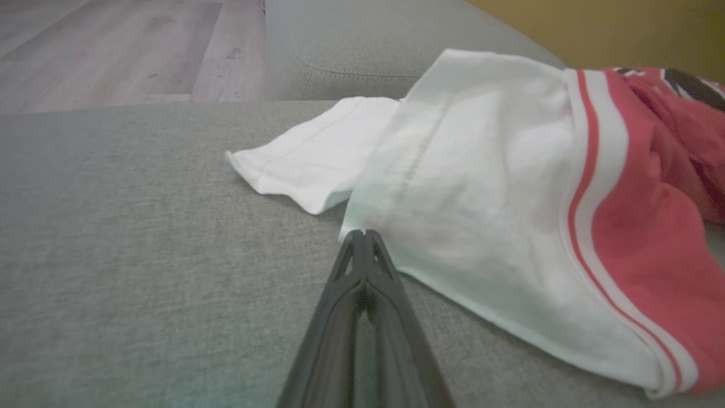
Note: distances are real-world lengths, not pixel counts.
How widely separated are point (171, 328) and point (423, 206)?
0.092 meters

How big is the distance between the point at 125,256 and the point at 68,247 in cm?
2.4

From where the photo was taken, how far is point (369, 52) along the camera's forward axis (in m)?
0.382

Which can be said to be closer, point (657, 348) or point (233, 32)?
point (657, 348)

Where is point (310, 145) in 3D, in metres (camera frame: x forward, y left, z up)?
(0.160, 0.030, 0.041)

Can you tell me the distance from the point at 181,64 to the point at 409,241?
1.299m

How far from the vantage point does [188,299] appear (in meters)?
0.094

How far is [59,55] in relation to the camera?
96.4 centimetres

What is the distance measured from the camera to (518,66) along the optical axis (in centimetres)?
10.9

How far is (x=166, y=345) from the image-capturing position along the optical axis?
8.3 cm

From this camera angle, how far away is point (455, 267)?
98mm

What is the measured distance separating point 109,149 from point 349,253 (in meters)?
0.154

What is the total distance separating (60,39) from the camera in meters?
1.058

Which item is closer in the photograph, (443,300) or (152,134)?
(443,300)

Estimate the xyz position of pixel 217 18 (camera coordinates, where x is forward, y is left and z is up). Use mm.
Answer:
(1410, 759, 1037)

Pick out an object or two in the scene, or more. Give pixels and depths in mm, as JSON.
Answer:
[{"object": "wooden floor", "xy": [113, 51], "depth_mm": 1031}]

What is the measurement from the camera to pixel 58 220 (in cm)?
10.9

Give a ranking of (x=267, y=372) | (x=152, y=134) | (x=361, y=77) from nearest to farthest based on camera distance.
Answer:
(x=267, y=372) → (x=152, y=134) → (x=361, y=77)
